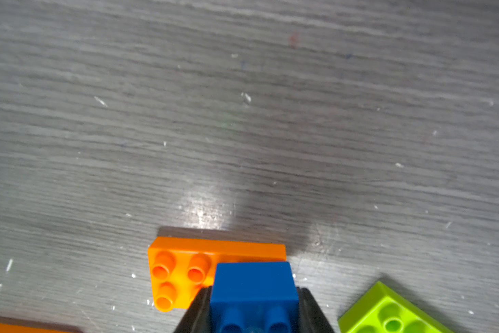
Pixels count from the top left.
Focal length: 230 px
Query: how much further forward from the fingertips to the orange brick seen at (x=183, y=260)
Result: 1.3 centimeters
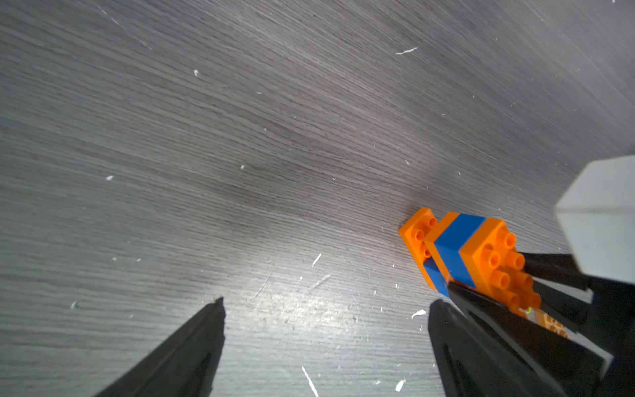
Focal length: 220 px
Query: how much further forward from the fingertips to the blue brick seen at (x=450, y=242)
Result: 5.2 centimeters
